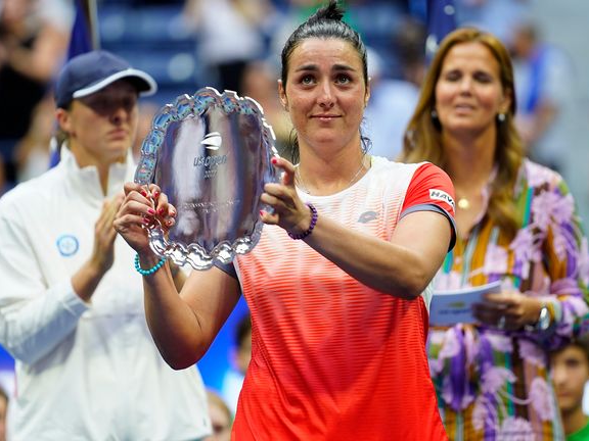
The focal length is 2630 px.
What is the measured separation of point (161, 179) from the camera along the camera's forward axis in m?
6.09

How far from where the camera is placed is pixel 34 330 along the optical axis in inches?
333

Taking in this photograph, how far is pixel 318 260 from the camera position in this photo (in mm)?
6211

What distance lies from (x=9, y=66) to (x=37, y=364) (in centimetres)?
1193

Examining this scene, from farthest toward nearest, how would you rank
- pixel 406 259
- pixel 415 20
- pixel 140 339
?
pixel 415 20
pixel 140 339
pixel 406 259

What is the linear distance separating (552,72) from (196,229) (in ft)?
44.7

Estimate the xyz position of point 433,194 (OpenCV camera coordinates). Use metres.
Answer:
(0.33, -0.06, 6.23)

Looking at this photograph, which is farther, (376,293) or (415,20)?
(415,20)

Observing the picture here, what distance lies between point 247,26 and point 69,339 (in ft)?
42.1

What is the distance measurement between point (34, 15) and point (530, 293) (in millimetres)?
12654

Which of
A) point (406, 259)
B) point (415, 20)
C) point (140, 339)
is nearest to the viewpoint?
point (406, 259)

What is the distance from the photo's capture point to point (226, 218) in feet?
19.4

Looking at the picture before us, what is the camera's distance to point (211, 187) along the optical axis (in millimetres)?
5970

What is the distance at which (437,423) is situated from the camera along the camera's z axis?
6276 millimetres

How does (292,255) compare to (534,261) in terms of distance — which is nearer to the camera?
(292,255)

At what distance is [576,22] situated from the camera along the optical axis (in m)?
24.2

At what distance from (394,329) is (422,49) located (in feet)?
38.7

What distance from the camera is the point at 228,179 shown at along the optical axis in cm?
593

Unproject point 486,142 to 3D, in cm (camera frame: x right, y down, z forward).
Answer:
(68, -28, 932)

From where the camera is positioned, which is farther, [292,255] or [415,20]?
[415,20]

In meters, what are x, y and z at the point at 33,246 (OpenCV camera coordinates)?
(-0.87, 0.09, 8.79)

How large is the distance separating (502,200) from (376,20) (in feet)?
51.1

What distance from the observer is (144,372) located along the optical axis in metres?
8.64
